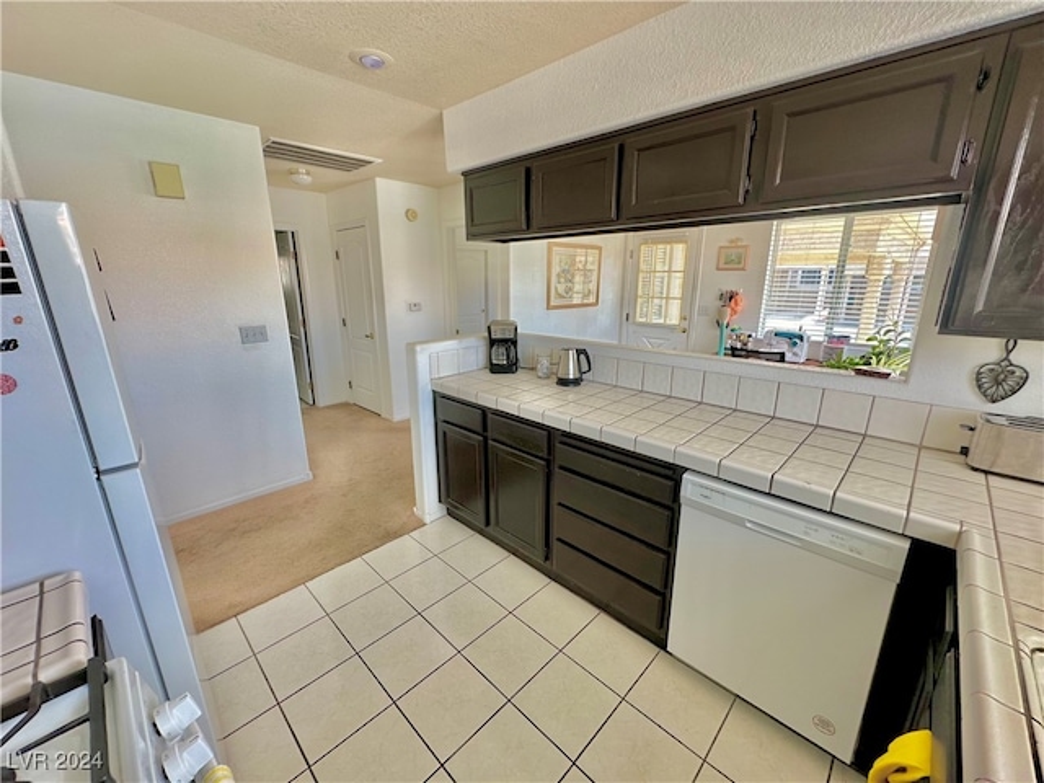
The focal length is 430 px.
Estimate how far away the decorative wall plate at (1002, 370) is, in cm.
137.5
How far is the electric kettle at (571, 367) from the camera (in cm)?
236.5
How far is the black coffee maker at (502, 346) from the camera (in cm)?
266.8
